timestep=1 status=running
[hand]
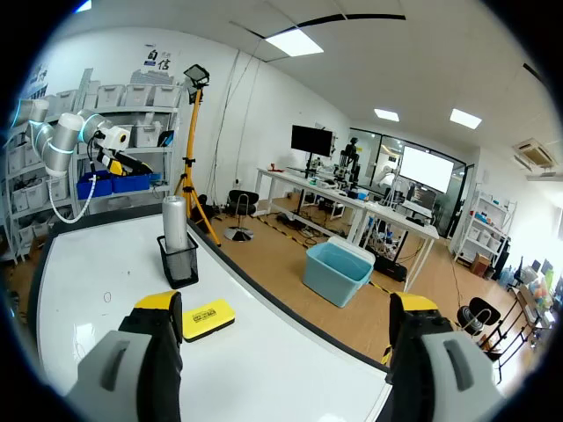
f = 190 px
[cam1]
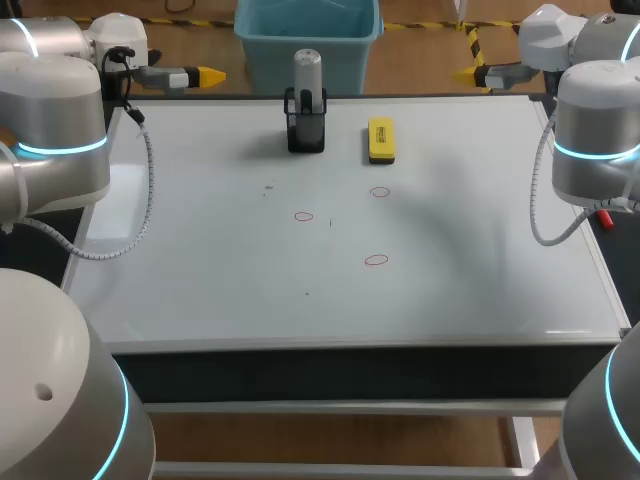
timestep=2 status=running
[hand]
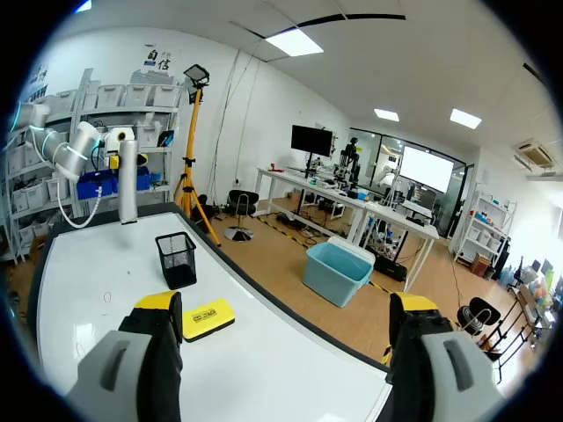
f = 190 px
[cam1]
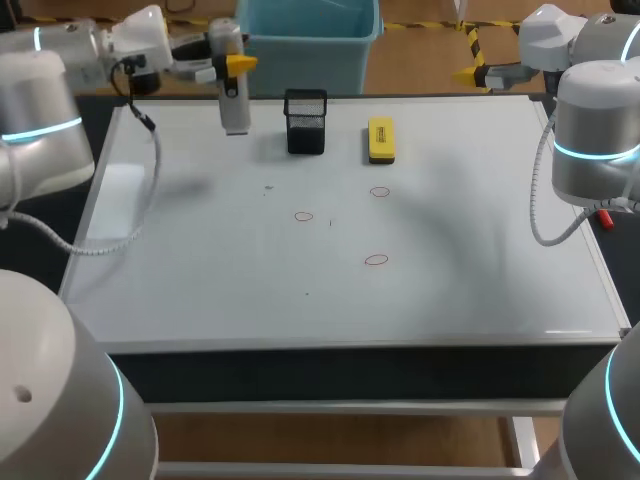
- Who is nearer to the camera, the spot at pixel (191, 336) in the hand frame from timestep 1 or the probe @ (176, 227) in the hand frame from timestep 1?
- the spot at pixel (191, 336) in the hand frame from timestep 1
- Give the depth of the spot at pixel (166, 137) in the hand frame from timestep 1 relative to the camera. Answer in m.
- 1.52 metres
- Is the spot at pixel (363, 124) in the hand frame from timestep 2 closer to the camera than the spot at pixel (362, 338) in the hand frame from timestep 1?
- no
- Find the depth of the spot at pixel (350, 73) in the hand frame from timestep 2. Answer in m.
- 2.33 metres
